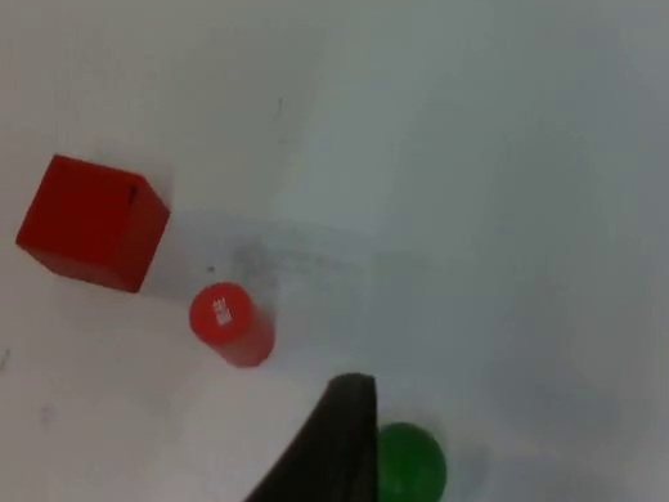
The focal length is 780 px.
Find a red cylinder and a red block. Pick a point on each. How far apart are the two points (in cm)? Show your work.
Red cylinder: at (227, 321), depth ≈ 35.9 cm
Red block: at (95, 219), depth ≈ 38.9 cm
Gap in the image plane ≈ 8.5 cm
Depth gap = 38.9 − 35.9 = 3.0 cm
Total distance = √(gap in the image plane² + depth gap²) = √(8.5² + 3.0²) = 9.0 cm
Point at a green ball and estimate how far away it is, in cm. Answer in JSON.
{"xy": [409, 456], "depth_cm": 35.7}
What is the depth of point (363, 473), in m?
0.087
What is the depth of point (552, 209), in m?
0.445
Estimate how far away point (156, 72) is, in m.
0.479
